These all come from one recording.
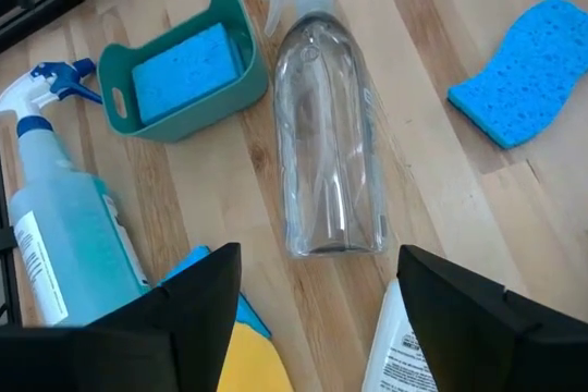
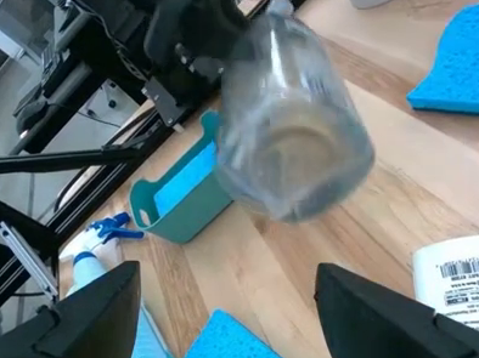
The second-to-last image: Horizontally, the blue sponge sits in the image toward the right.
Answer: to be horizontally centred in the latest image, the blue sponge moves left.
